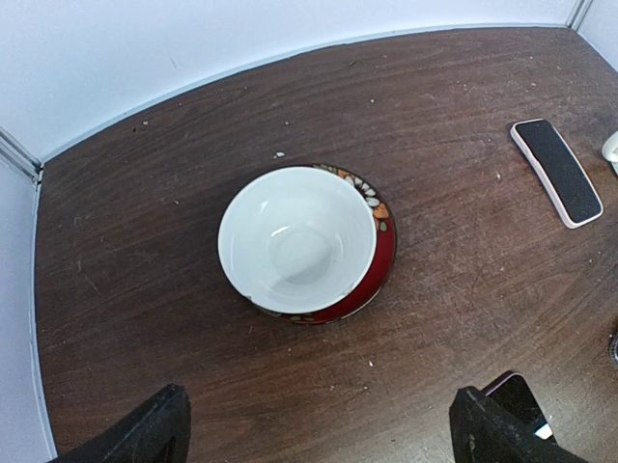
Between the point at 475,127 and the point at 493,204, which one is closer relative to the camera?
the point at 493,204

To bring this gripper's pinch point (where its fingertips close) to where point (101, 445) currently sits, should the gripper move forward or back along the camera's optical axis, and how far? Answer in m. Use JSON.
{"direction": "back", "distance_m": 0.040}

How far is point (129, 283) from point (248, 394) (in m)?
0.17

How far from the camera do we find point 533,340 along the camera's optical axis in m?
0.26

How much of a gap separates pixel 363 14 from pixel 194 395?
54.8 cm

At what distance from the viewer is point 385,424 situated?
244 millimetres

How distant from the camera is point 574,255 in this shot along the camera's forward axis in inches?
11.35

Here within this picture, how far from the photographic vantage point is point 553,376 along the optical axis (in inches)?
9.58

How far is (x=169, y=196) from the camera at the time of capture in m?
0.34

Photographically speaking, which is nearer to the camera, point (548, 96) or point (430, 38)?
point (548, 96)

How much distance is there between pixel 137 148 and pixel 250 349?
0.990ft

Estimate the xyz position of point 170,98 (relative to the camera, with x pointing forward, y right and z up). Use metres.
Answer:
(0.409, -0.214, 0.207)

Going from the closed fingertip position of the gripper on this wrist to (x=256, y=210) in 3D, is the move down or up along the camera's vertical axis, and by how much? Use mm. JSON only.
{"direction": "up", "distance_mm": 78}

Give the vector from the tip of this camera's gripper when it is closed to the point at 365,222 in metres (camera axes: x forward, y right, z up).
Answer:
(0.147, 0.035, 0.067)

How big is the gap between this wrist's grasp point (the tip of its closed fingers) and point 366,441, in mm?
192

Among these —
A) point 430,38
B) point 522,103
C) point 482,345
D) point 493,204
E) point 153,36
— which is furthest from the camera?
point 430,38

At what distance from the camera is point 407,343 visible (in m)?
0.27

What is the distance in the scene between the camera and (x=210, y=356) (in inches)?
10.77

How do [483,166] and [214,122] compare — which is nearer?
[483,166]

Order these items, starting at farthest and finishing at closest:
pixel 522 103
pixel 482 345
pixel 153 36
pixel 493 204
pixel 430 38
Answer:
pixel 430 38 > pixel 522 103 > pixel 153 36 > pixel 493 204 > pixel 482 345

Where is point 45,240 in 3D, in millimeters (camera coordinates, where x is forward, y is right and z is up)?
(333, -366, 1)

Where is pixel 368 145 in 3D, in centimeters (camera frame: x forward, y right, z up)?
(35.2, 5.7, 10.8)

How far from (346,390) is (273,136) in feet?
0.93

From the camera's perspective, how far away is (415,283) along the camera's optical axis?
290 mm

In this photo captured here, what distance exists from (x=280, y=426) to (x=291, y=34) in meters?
0.49

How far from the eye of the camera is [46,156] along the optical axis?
400 millimetres

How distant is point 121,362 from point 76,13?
419 millimetres
